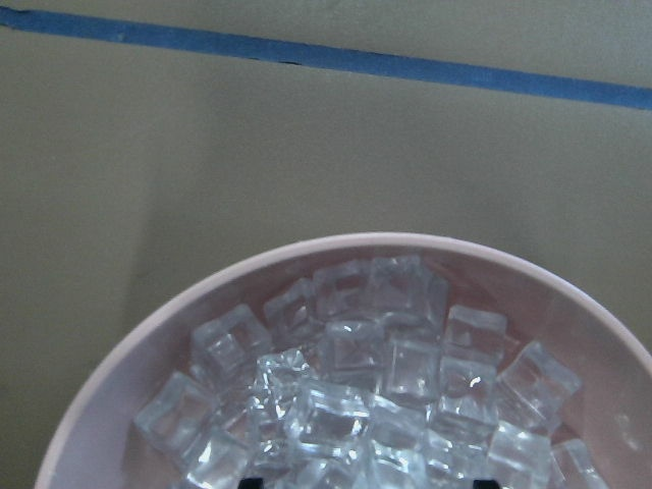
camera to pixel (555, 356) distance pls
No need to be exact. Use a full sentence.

Pixel (555, 356) is at a depth of 18 centimetres.

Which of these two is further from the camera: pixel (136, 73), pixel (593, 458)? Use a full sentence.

Measured from the camera, the farther of pixel (136, 73) and pixel (593, 458) is pixel (136, 73).

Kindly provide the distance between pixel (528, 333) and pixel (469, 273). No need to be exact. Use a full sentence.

The 3D distance between pixel (528, 333) and pixel (469, 273) comes to 4 centimetres.

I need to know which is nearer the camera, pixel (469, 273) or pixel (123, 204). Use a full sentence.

Between pixel (123, 204) and pixel (469, 273), the nearer to the camera turns out to be pixel (469, 273).

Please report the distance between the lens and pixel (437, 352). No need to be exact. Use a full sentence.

Looking through the camera, pixel (437, 352) is about 18 centimetres away.

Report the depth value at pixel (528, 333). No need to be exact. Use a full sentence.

Pixel (528, 333) has a depth from the camera of 18 centimetres.

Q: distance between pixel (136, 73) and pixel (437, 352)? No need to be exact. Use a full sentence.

A straight line from pixel (136, 73) to pixel (437, 352) would be 18 centimetres long.

